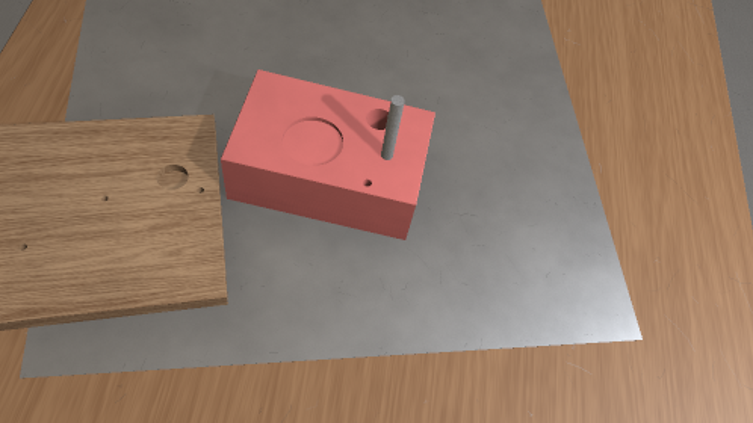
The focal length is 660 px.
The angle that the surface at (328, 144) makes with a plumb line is 90 deg.
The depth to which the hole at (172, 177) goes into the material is 0.8 cm.
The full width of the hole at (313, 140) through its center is 4.4 cm.
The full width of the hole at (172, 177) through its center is 2.3 cm.
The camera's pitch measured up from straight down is 32 deg.
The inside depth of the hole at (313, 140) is 0.4 cm.
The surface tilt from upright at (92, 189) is 90 deg.
